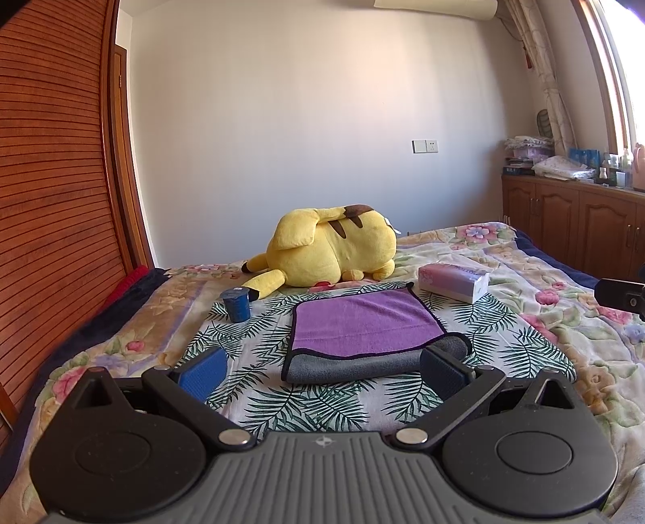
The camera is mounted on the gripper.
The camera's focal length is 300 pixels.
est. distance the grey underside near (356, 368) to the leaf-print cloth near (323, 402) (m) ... 0.077
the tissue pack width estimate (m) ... 0.078
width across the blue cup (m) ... 0.057
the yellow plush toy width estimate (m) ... 0.212
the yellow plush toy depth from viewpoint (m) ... 0.866
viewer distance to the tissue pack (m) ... 0.633
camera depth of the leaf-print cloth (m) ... 0.395
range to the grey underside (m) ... 0.439
